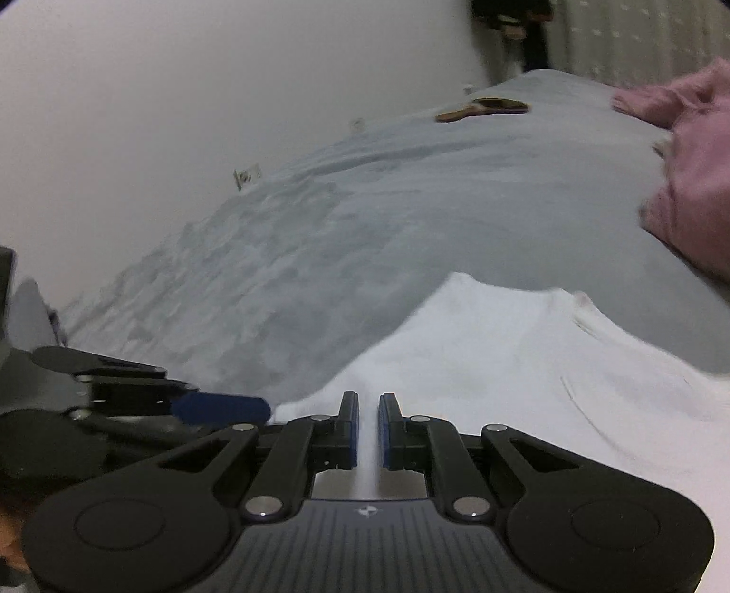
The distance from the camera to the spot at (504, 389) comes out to 7 inches.
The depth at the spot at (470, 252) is 11 inches.
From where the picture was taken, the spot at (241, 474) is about 3 inches away.
